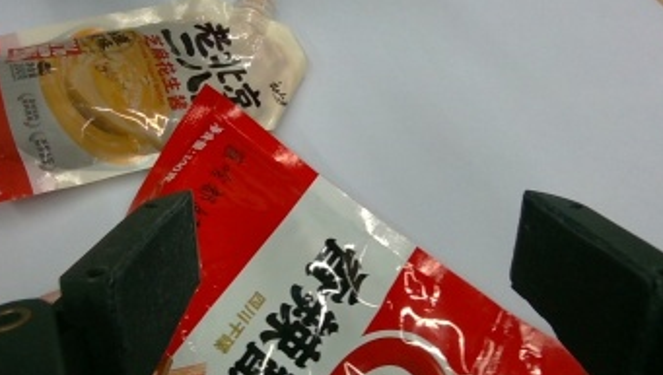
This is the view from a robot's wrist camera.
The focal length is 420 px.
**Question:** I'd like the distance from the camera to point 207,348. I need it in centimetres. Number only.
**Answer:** 15.5

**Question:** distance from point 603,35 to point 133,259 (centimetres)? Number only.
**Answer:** 34.4

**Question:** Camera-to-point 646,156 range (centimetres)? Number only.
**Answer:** 26.1

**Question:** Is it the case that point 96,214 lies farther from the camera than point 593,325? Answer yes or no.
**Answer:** yes

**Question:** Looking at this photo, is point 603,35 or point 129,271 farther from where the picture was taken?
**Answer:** point 603,35

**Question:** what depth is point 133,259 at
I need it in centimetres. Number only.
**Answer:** 6.6

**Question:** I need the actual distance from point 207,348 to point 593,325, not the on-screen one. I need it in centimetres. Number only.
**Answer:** 12.8

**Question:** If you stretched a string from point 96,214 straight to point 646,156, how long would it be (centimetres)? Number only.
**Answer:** 30.7

